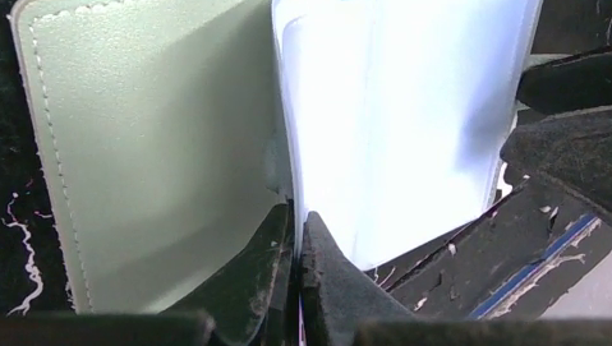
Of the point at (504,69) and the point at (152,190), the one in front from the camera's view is the point at (152,190).
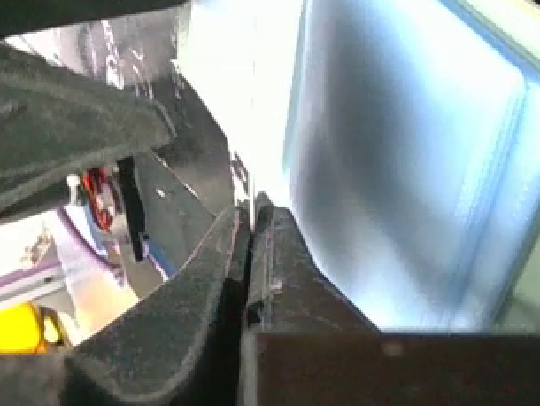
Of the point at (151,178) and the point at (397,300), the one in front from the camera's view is the point at (397,300).
